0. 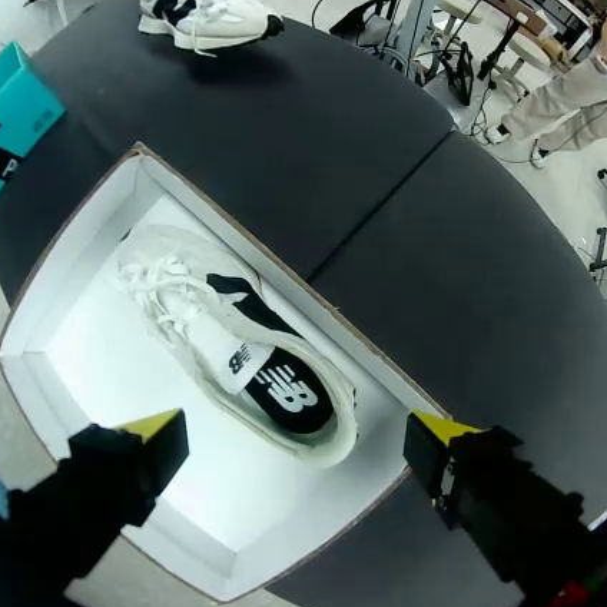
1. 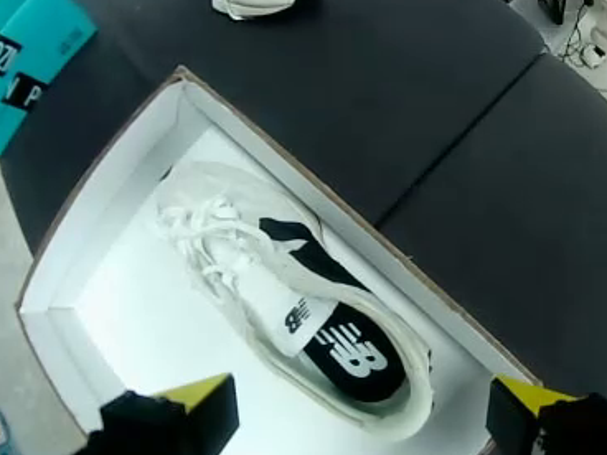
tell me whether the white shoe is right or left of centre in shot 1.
Right.
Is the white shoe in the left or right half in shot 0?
Left.
